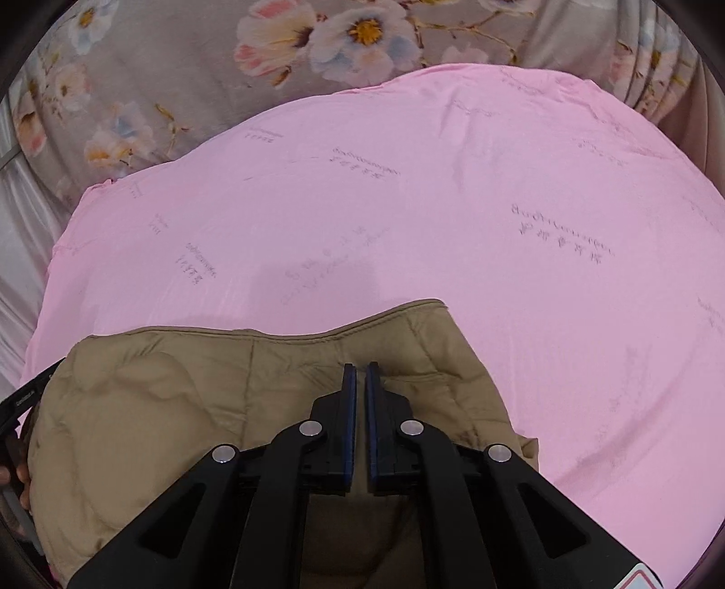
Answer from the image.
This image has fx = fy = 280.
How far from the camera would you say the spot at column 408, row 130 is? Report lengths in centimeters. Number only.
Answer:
31.6
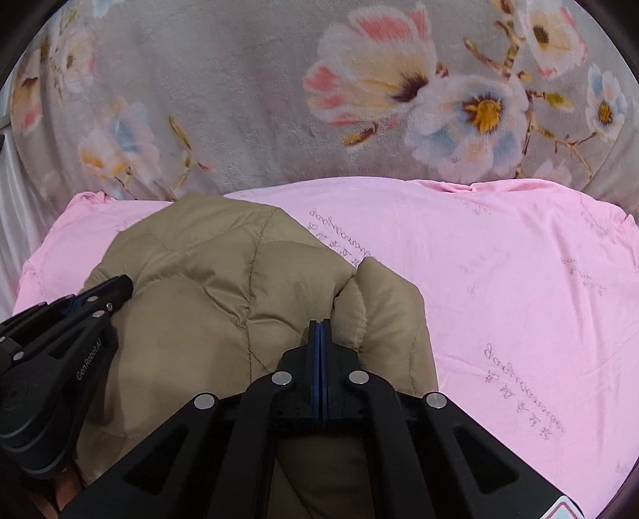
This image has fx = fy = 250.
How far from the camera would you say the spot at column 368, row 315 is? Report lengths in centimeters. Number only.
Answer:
11.4
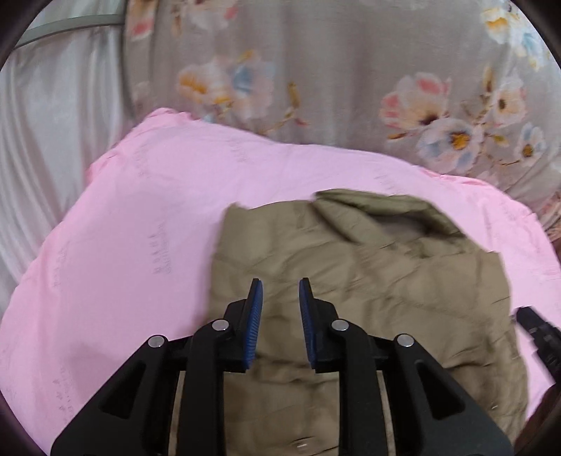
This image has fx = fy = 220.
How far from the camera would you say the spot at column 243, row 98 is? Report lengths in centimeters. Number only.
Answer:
47.8
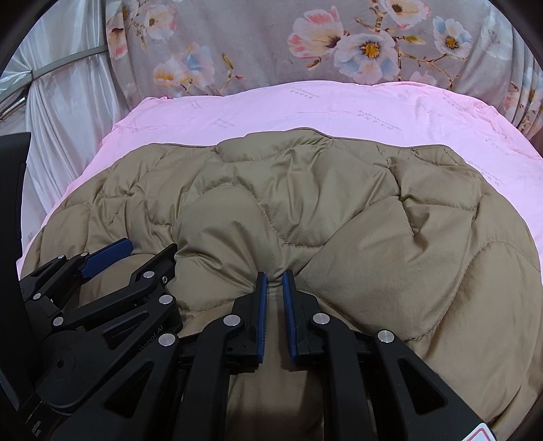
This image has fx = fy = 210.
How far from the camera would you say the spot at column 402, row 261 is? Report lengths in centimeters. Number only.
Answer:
8.5
